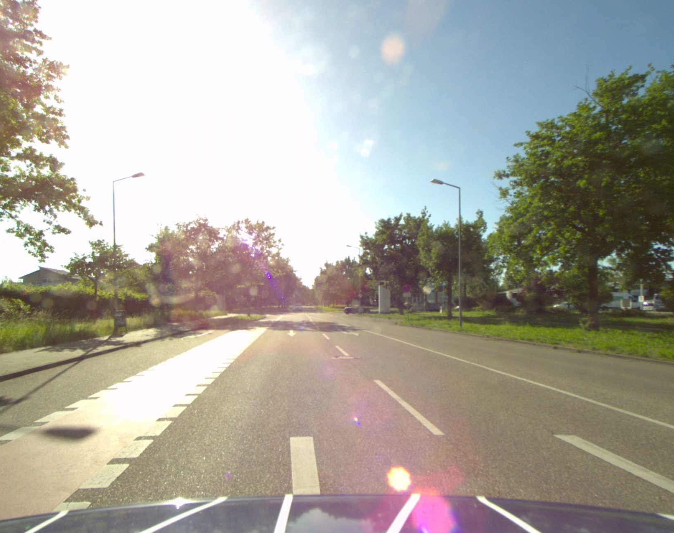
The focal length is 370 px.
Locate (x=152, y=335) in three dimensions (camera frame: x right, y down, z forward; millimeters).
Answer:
(-9984, 3674, 18683)

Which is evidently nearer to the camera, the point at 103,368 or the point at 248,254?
the point at 103,368

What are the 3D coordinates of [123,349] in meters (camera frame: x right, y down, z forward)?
(-8.40, 3.21, 13.41)

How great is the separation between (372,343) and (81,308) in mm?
19922

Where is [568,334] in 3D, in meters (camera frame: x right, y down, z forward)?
(9.63, 2.97, 17.06)

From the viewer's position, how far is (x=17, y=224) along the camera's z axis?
13.5 metres

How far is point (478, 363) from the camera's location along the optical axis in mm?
10902

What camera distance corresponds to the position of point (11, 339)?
38.8 feet

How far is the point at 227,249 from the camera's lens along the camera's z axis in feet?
147

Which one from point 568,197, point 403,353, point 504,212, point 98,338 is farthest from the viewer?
point 504,212

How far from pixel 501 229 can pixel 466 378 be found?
1030cm

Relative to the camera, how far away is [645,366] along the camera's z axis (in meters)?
11.2

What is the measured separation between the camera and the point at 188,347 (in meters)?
14.4

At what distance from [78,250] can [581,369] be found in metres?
24.4

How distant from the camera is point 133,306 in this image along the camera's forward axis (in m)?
31.1

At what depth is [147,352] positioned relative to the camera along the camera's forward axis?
42.8 feet

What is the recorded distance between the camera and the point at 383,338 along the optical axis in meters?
17.5

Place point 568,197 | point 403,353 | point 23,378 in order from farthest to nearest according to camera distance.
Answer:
point 568,197 → point 403,353 → point 23,378

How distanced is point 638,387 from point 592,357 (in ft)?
16.0

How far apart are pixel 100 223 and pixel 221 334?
861 centimetres

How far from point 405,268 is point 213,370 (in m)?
29.7

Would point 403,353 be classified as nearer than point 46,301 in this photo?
Yes

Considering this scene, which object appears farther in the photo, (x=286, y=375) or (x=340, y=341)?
(x=340, y=341)
